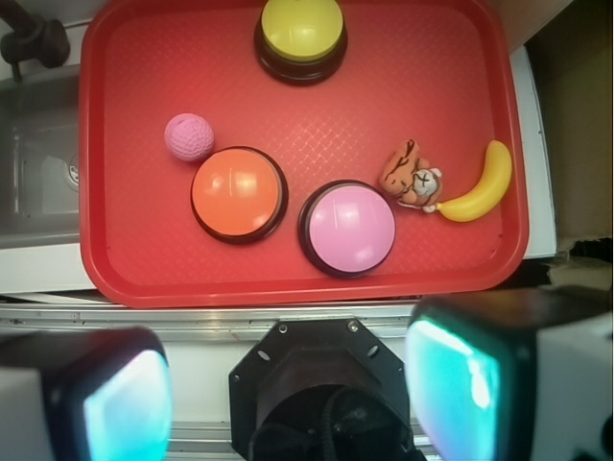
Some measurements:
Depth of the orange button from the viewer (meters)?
0.259
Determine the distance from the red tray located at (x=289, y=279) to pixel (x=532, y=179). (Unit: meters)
0.255
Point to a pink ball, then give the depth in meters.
(x=189, y=137), 0.256 m
